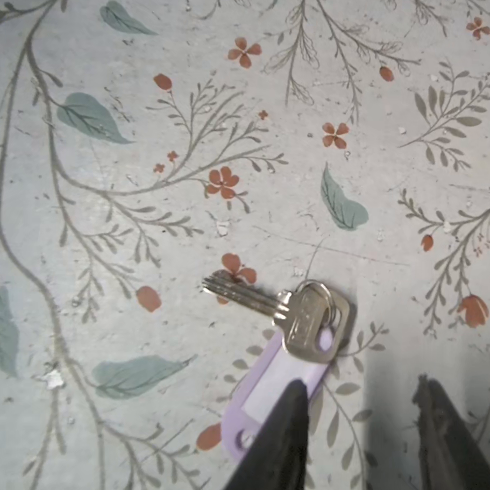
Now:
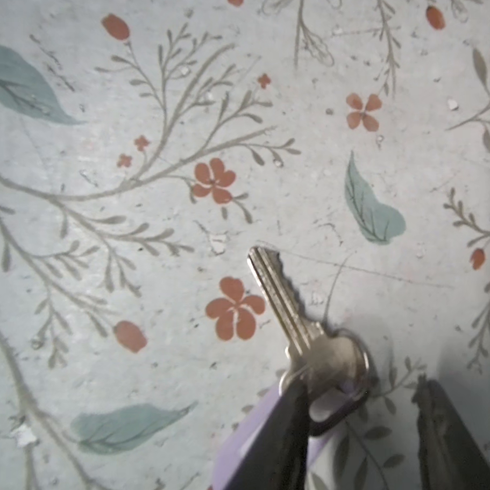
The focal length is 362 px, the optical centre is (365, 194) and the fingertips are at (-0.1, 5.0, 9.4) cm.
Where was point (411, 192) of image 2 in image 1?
[372, 192]
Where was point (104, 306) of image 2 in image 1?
[131, 274]
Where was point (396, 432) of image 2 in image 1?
[364, 388]
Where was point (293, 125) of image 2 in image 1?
[283, 144]
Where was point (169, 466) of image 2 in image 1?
[168, 412]
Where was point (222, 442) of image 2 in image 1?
[214, 392]
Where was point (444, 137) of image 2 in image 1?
[396, 153]
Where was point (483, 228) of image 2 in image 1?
[430, 219]
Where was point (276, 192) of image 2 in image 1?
[268, 191]
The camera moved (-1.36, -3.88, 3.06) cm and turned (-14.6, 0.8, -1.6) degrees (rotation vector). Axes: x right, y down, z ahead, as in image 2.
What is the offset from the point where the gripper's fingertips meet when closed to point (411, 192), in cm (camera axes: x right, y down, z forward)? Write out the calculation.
Match in image 1: (372, 192)
Lens distortion: small
With the camera's turn undone = (372, 192) rotated by (14.6, -0.8, 1.6) degrees = (368, 98)
Disparity in y = 98 - 192 = -94 px
Pixels from centre = 98 - 194 = -96 px
Depth = (focal length × move down - pixels from centre × move ahead) / disparity = (362 × (-3.88) - (-96) × 3.06) / (-94) = (-1404.56 - (-293.76)) / (-94) = -1110.8 / (-94) = 11.8 cm
Right of the camera = (x - centre x) × depth / focal length = (411 - 365) × 11.8 / 362 = 1.5 cm
Down from the camera = (y - centre y) × depth / focal length = (192 - 194) × 11.8 / 362 = -0.1 cm
Offset = (right, down, depth) - fingertips = (1.5, -0.1, 11.8) - (-0.1, 5.0, 9.4) = (1.6, -5.1, 2.4) cm
Between the fingers? no
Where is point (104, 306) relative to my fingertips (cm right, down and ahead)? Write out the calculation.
Match in image 1: (131, 274)
Lens distortion: small
With the camera's turn undone = (131, 274) rotated by (14.6, -0.8, 1.6) degrees = (128, 174)
Disparity in y = 174 - 306 = -132 px
Pixels from centre = 174 - 194 = -20 px
Depth = (focal length × move down - pixels from centre × move ahead) / disparity = (362 × (-3.88) - (-20) × 3.06) / (-132) = (-1404.56 - (-61.2)) / (-132) = -1343.36 / (-132) = 10.2 cm
Right of the camera ≈ -7.3 cm
Down from the camera ≈ 2.9 cm
Offset = (right, down, depth) - fingertips = (-7.3, 2.9, 10.2) - (-0.1, 5.0, 9.4) = (-7.2, -2.1, 0.8) cm
Between the fingers? no
